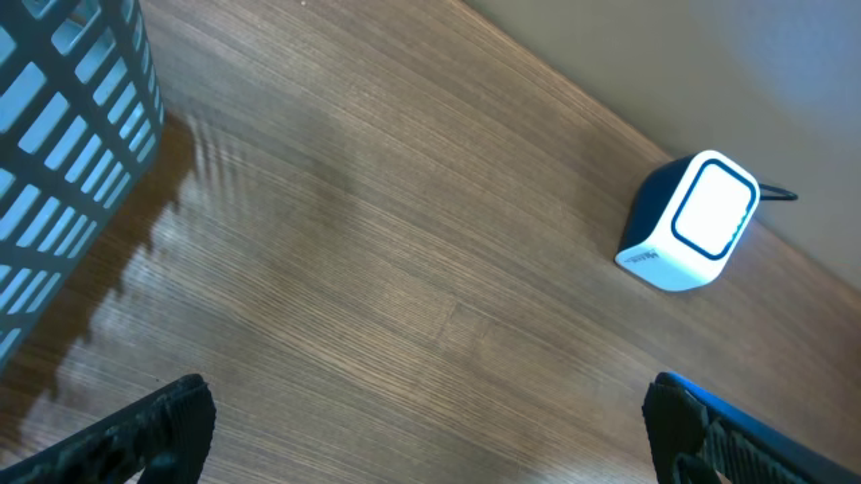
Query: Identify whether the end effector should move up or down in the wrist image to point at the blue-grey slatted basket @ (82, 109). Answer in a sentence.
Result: Go up to aim at the blue-grey slatted basket.
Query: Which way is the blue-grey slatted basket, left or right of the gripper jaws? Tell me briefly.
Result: Looks like left.
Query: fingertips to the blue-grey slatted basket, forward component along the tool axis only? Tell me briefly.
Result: Around 13.7 cm forward.
